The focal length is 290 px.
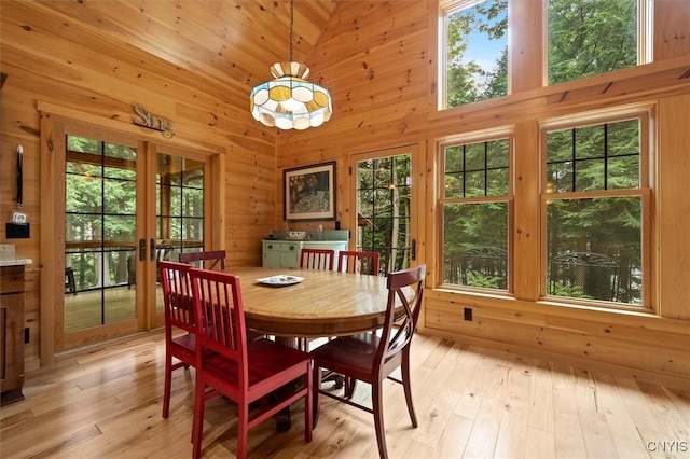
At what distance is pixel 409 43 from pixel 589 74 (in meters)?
1.79

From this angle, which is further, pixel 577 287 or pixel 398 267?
pixel 398 267

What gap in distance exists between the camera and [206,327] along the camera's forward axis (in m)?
1.49

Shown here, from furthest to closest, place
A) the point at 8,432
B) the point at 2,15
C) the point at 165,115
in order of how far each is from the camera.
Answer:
the point at 165,115
the point at 2,15
the point at 8,432

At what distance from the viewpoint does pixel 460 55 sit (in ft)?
10.6

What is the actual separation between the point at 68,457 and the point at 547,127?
13.3ft

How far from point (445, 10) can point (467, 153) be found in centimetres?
164

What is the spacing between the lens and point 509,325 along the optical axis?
2771 mm

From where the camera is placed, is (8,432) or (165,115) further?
(165,115)

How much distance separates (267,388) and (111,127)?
295cm

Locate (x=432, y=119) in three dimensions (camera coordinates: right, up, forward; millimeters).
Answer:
(954, 1200, 3180)

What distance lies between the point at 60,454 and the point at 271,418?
3.42ft

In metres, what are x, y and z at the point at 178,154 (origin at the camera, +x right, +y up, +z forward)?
(-1.96, 0.88, 3.45)

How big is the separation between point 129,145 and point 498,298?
4.04 m

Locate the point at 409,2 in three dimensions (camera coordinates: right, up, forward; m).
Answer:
(0.74, 2.60, 3.36)

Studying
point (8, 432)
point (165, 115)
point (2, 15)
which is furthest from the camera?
point (165, 115)

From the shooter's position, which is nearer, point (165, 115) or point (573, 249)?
point (573, 249)

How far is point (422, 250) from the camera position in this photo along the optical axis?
10.8ft

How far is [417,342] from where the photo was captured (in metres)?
3.00

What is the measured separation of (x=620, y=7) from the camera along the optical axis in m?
2.51

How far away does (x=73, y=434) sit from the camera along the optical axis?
164 cm

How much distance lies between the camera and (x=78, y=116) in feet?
8.59

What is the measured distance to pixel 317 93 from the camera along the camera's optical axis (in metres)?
2.00
